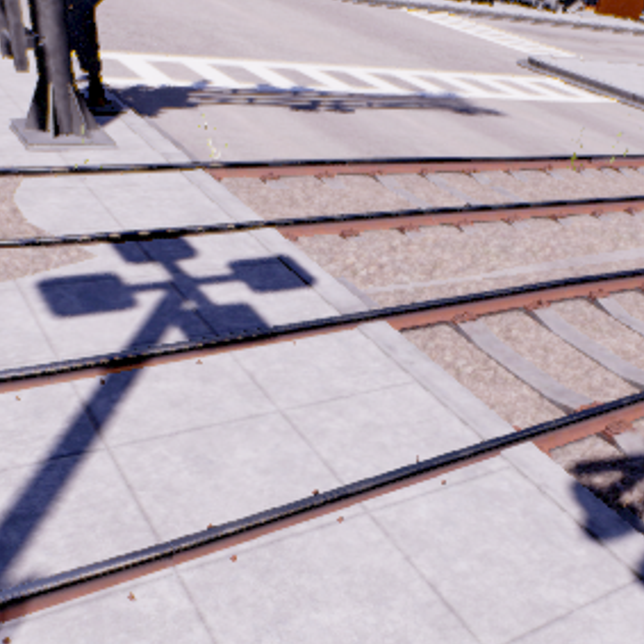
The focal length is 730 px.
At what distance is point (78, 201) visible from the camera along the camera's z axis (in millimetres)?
8904

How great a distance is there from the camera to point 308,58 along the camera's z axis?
21.0 metres

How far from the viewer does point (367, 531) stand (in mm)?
4375

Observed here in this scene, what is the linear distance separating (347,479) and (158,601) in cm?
154

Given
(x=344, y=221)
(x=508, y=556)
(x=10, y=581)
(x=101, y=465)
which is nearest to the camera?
(x=10, y=581)

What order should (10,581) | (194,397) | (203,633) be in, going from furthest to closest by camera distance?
(194,397)
(10,581)
(203,633)

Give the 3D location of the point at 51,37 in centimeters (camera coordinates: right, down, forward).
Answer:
(-322, -330, 1022)

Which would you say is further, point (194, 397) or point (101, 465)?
point (194, 397)

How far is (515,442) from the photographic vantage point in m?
5.29

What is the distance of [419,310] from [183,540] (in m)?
3.84

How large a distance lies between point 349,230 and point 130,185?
2.68 m

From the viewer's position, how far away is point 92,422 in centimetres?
517

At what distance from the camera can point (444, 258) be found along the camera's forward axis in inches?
363

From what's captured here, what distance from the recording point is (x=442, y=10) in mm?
37303

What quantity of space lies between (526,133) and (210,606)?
1489 centimetres

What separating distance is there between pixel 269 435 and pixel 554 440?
7.29 feet

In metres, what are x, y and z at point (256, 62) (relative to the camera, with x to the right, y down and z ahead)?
(-1.43, -5.96, 19.38)

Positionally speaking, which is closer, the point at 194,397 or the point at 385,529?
the point at 385,529

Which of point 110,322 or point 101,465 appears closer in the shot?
point 101,465

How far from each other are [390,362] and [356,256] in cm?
272

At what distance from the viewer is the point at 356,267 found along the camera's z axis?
8.59 m

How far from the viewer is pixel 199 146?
1241 cm

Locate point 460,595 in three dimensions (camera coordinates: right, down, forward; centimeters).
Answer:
(80, 159, 394)
